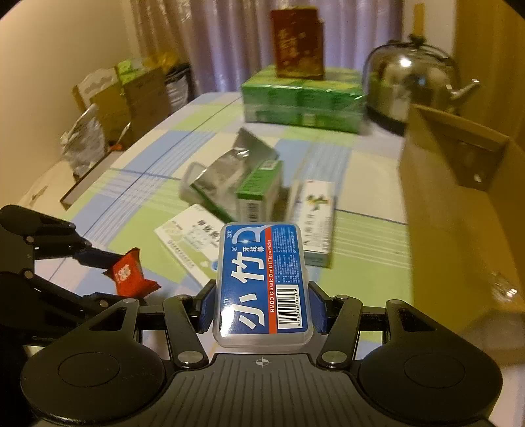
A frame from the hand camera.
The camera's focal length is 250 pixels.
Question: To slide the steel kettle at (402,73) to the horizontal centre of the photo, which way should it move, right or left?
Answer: left

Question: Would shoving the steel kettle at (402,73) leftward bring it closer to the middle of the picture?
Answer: yes

